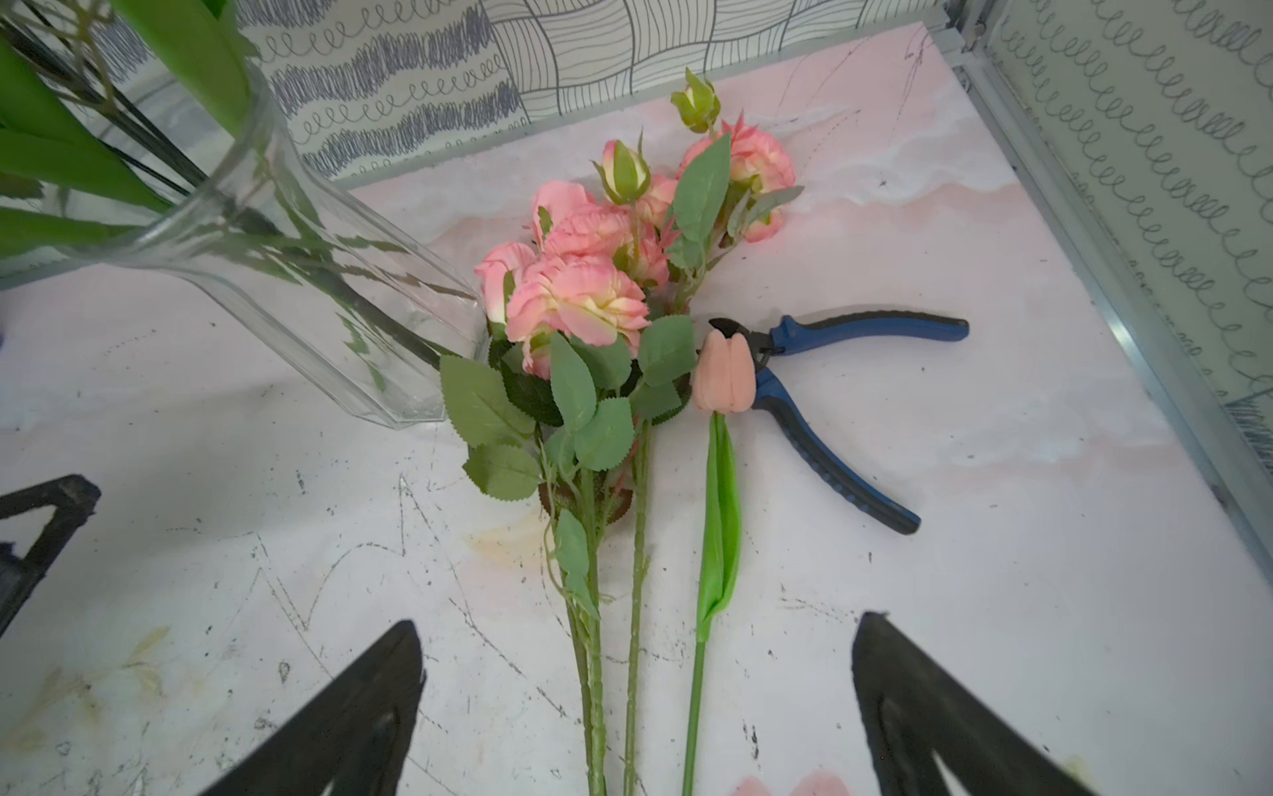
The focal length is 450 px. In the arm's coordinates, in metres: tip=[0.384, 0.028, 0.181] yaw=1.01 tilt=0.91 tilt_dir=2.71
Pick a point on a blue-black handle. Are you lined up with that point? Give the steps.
Blue-black handle: pixel (846, 482)
Where the gripper would land if lowered vertically: (682, 626)
Offset right in the image: about 0.090 m
Offset up in the image: about 0.065 m
Image right, in the arm's axes = (cos(yaw), sin(yaw)) = (cos(1.01), sin(1.01)) = (0.532, 0.847)
Image up, in the arm's axes = (-sin(yaw), cos(yaw)) = (-0.847, 0.532)
Move = offset right * image right + offset up * image up = 0.090 * (0.532, 0.847) + 0.065 * (-0.847, 0.532) = (-0.007, 0.111) m
New position = tip + move = (0.384, 0.028) + (-0.007, 0.111) = (0.377, 0.139) m
Length of the move = sqrt((-0.007)^2 + 0.111^2) = 0.111 m
Lined up (within 0.02 m)? 0.111 >= 0.02, so no
